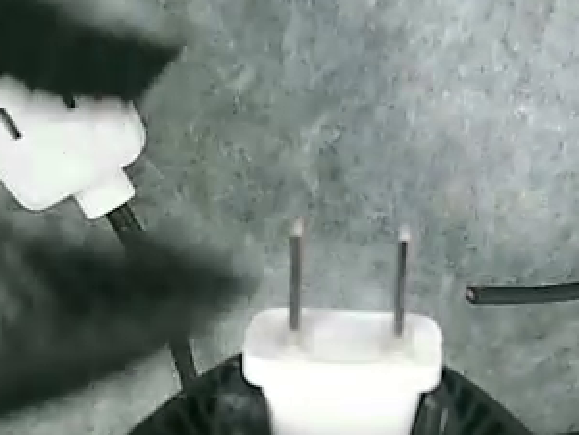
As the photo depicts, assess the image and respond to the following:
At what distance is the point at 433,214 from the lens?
219 mm

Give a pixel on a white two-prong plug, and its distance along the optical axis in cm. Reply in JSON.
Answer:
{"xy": [339, 383], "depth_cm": 11.6}

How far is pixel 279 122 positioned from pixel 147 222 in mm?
39

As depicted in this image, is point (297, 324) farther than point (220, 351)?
No

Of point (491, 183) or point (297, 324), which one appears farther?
point (491, 183)

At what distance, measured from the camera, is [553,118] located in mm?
218

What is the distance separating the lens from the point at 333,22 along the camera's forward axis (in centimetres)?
20.4

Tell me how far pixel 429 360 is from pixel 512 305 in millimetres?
120

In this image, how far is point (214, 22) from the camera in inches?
7.88

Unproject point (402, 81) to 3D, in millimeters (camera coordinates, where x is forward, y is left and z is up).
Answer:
(209, -27, 33)

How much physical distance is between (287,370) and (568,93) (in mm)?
133

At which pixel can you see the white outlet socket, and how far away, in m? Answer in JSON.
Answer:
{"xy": [47, 129], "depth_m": 0.186}

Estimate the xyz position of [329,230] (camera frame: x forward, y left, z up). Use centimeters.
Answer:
(21.6, -1.0, -0.3)

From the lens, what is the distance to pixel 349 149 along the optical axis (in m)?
0.212

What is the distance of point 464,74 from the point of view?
0.211 metres

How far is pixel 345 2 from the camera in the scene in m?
0.203

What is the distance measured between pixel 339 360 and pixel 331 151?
0.101 m

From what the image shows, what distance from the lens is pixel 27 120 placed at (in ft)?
0.605

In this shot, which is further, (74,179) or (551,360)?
(551,360)
